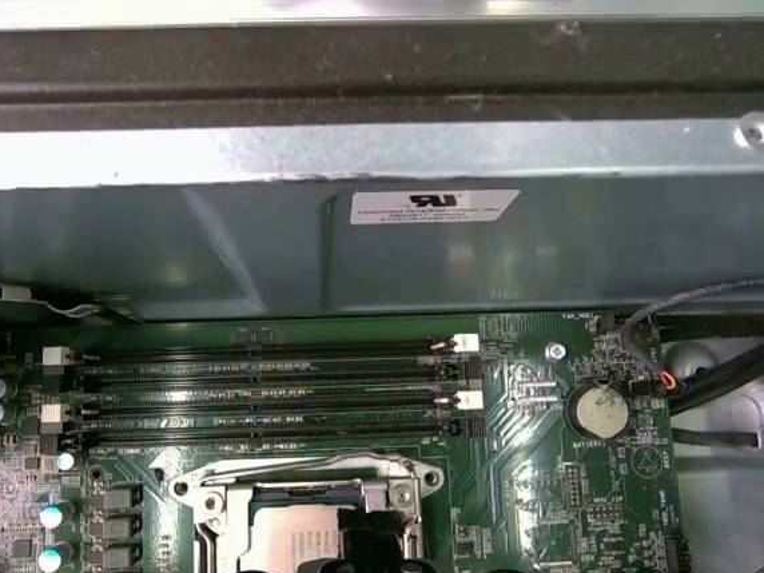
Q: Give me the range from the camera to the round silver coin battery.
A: The depth is 7.9 inches.
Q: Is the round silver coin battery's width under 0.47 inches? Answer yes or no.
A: no
